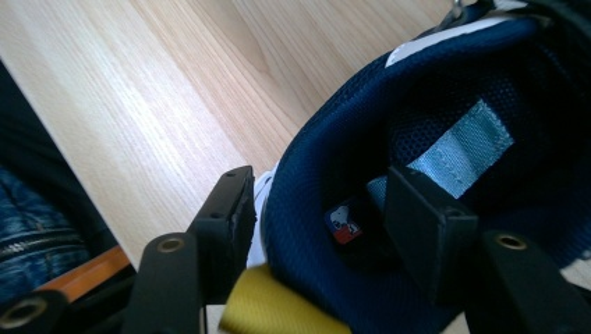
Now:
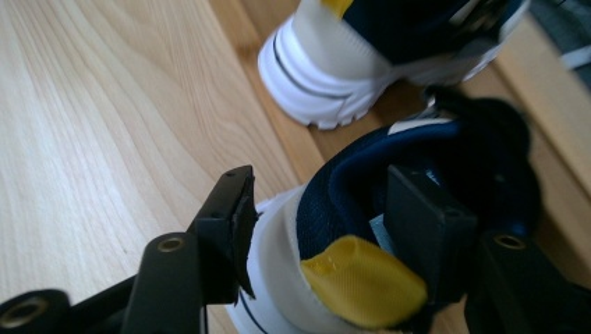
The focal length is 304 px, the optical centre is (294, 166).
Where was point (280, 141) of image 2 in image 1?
out of view
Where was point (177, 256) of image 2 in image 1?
on the gripper
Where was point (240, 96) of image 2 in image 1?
out of view
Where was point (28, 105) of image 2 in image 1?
out of view
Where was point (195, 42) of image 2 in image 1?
out of view
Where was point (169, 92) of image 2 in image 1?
out of view
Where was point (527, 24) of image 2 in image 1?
out of view
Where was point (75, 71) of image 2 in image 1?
out of view
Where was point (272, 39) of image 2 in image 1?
out of view
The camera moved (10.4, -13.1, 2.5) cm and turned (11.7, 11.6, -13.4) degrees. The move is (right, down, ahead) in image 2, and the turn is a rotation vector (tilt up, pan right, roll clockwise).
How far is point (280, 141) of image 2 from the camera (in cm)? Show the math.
Match in image 1: out of view, so can't triangulate
Depth ~ 21.4 cm
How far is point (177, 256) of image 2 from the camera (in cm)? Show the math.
Match in image 1: it moves with the camera, so can't triangulate
Depth ~ 6.2 cm
